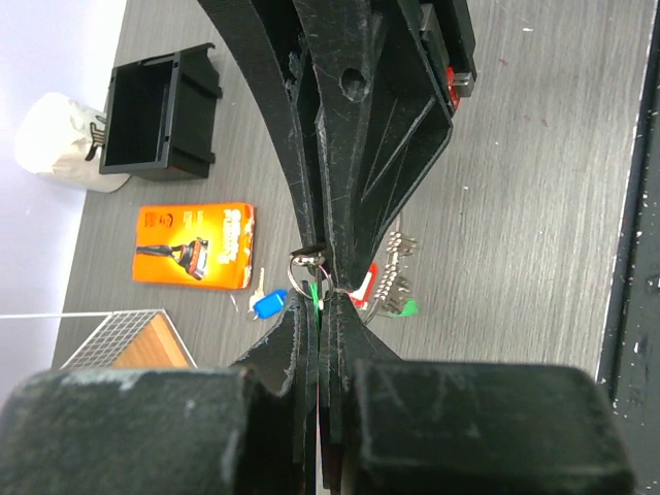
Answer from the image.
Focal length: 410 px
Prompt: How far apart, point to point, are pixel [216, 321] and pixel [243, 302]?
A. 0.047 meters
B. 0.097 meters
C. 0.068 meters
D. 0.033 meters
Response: A.

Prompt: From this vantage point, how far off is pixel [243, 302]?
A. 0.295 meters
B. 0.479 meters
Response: B.

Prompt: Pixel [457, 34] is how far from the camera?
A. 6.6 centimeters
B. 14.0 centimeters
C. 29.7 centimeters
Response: B.

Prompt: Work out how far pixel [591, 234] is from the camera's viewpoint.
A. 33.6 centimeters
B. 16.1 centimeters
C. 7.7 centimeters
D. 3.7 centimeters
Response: A.

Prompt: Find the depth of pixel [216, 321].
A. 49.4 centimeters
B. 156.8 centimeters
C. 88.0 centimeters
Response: A.

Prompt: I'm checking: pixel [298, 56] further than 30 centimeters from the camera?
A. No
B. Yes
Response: A.

